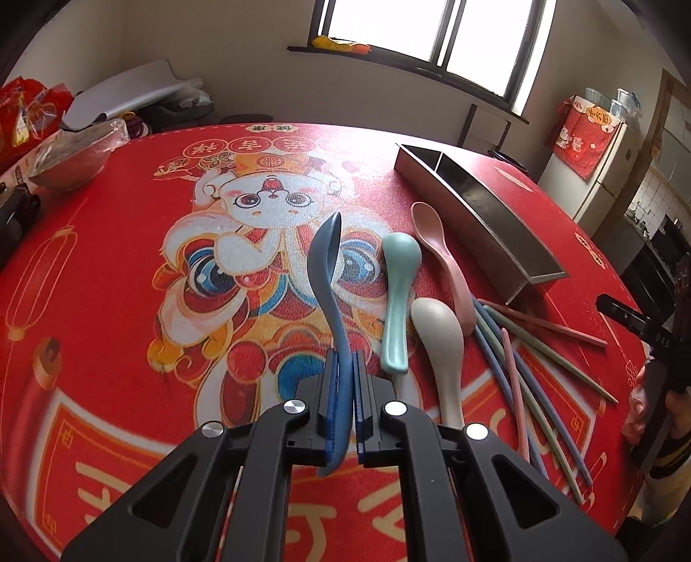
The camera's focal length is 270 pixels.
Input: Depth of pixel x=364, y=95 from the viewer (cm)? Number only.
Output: 102.3
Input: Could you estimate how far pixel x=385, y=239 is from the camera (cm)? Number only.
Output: 22.5
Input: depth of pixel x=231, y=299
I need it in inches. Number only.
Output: 6.8
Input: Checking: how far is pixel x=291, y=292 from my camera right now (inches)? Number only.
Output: 7.3
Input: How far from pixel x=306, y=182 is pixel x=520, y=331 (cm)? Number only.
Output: 27.6
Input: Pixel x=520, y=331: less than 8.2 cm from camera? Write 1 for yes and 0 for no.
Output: 0
